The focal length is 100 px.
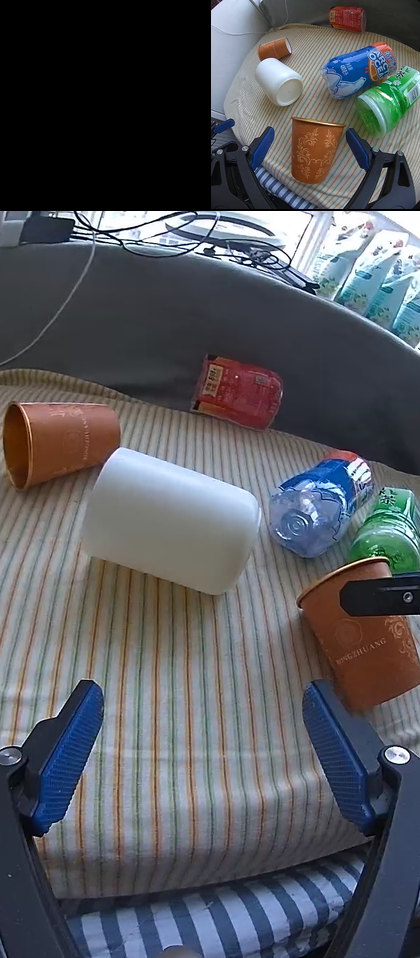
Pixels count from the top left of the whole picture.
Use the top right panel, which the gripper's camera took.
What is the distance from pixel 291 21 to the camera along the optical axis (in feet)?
1.043

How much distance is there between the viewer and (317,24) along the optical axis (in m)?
0.284

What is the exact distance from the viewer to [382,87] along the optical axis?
0.331 ft

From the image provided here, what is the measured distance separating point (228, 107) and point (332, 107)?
1.375 feet

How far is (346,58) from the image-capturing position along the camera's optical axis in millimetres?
122

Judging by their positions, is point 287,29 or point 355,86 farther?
point 287,29

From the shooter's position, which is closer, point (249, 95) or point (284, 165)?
point (284, 165)

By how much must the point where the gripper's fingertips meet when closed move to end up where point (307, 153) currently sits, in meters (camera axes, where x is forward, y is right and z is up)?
(-0.032, 0.000, -0.020)

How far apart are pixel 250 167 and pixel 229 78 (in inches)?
21.40

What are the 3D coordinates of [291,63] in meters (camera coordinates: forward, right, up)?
(0.241, -0.061, 0.110)

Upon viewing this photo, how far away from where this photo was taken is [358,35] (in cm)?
20.4

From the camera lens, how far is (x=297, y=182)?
13.8 centimetres

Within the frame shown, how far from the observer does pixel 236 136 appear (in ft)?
0.772

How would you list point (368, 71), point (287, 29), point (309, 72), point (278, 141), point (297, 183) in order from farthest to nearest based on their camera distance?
point (287, 29)
point (309, 72)
point (278, 141)
point (297, 183)
point (368, 71)

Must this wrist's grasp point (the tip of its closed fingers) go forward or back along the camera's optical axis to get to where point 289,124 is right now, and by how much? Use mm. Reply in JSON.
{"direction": "forward", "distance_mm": 55}

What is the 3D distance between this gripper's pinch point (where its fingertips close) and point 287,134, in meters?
0.073

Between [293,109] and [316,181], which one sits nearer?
[316,181]

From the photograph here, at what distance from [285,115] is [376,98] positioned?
166mm

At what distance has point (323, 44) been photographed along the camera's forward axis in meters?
0.229

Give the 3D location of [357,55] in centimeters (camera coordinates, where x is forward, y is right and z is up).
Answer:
(11.9, 6.1, 6.9)

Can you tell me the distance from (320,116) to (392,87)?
0.123 meters

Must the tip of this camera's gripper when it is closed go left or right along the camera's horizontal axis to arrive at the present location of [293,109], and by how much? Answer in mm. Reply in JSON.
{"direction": "left", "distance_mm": 37}

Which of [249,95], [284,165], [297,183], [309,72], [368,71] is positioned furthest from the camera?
[249,95]

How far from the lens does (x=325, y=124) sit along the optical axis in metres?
0.097

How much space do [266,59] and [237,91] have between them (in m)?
0.246

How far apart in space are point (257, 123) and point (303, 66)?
17.9cm

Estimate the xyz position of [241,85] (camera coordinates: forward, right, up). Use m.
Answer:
(0.300, -0.289, 0.072)
